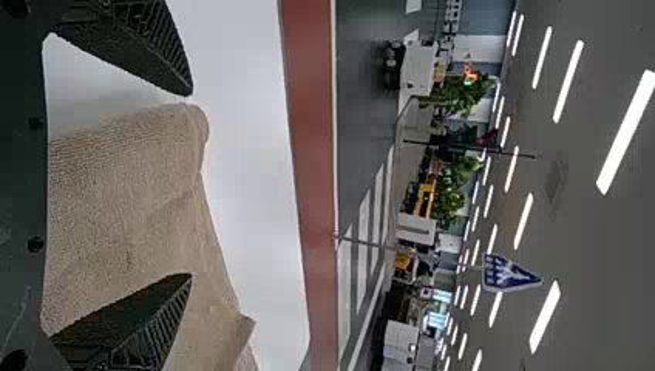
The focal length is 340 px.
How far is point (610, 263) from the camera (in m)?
3.206
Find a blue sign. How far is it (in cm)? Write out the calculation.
Pixel: (505, 277)
Edges: (482, 272), (540, 278)
Apparent span = √((540 − 482)² + (278 − 272)²) = 58 px
Actual span ≈ 48.7 cm
Distance = focal length × actual span ÷ apparent span = 340 × 48.7 ÷ 58 = 285.5 cm
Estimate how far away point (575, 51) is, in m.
5.041
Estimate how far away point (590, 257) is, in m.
3.626
